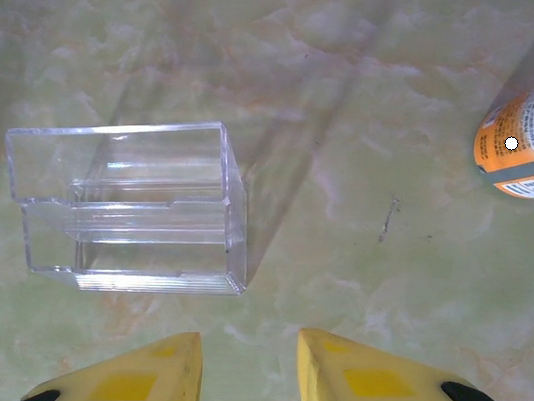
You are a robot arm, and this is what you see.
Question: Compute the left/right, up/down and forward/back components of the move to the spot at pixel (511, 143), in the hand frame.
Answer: Right: 12.1cm, then up: 2.8cm, then forward: 9.3cm.

